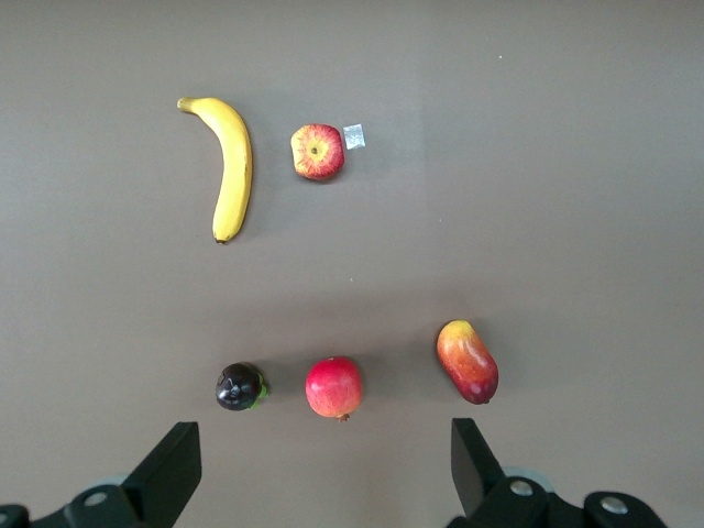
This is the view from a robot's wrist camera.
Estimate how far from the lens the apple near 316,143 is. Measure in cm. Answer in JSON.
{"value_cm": 50.7}

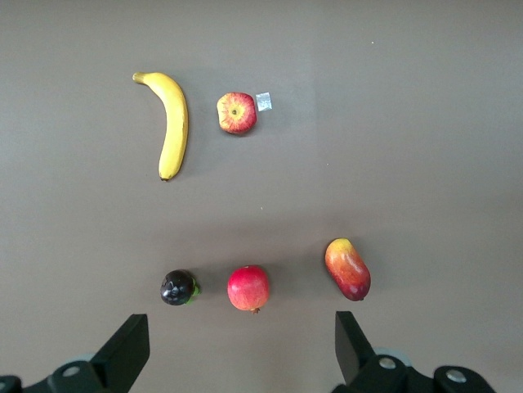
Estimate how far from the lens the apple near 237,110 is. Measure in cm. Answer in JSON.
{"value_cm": 50.9}

